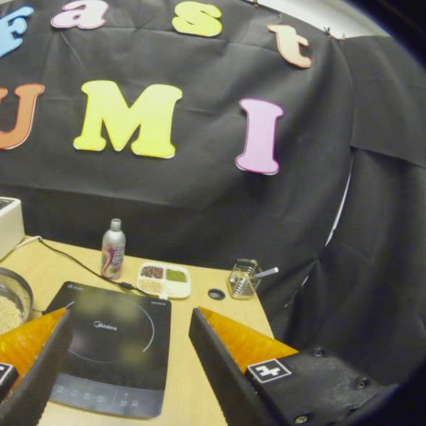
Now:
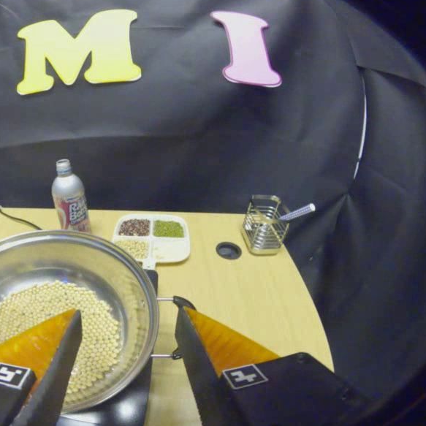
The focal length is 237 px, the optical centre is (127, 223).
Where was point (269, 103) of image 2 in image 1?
[266, 185]
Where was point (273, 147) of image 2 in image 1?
[261, 220]
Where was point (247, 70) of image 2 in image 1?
[254, 159]
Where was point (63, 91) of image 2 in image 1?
[112, 155]
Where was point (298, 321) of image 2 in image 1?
hidden
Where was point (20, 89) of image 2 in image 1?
[76, 143]
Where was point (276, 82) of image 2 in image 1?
[274, 170]
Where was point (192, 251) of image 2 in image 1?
[191, 292]
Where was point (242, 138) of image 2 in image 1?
[238, 213]
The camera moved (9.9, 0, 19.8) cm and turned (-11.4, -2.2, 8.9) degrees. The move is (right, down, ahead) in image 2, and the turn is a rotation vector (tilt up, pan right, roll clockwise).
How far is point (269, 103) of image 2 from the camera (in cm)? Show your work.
Same point in image 1: (266, 185)
Lens distortion: too large to triangulate
Estimated depth ≈ 45.9 cm
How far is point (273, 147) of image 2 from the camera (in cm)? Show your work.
Same point in image 1: (261, 220)
Lens distortion: too large to triangulate
Estimated depth ≈ 52.4 cm
